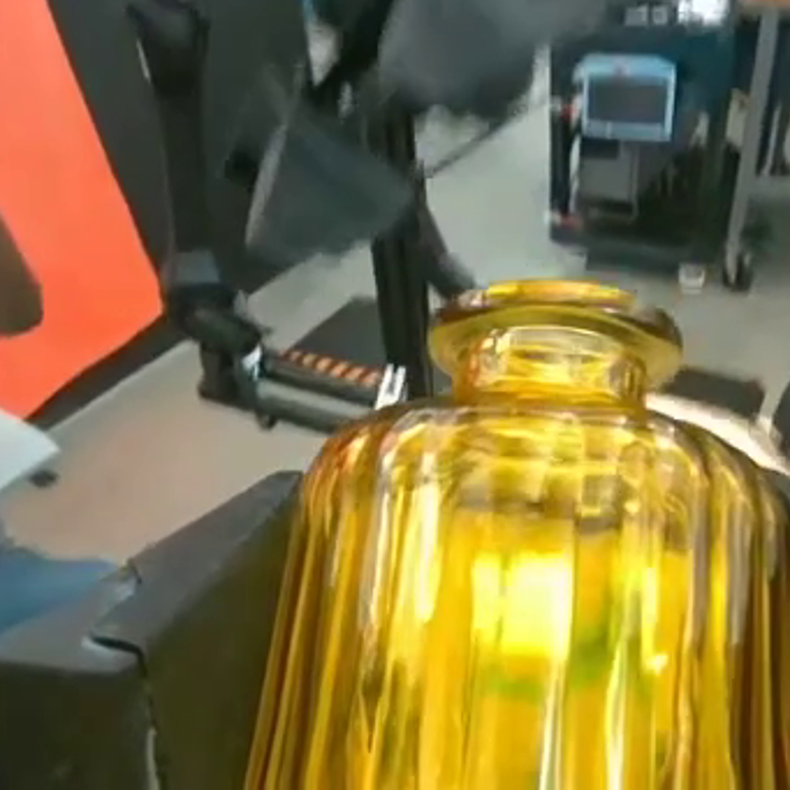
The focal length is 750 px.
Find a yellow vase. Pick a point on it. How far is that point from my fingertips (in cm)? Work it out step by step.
Where the fingertips would meet: at (528, 504), depth ≈ 10.9 cm
Yellow vase: at (536, 640), depth ≈ 6.8 cm
Forward = object depth - fingertip depth = 6.8 - 10.9 = -4.1 cm
Right of the fingertips ≈ -0.3 cm
Down from the fingertips ≈ 0.5 cm
Distance = sqrt(forward^2 + right^2 + down^2) = sqrt((-4.1)^2 + (-0.3)^2 + 0.5^2) = 4.1 cm
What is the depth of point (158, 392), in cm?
235.2
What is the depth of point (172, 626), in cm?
6.6
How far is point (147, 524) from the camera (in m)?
1.869
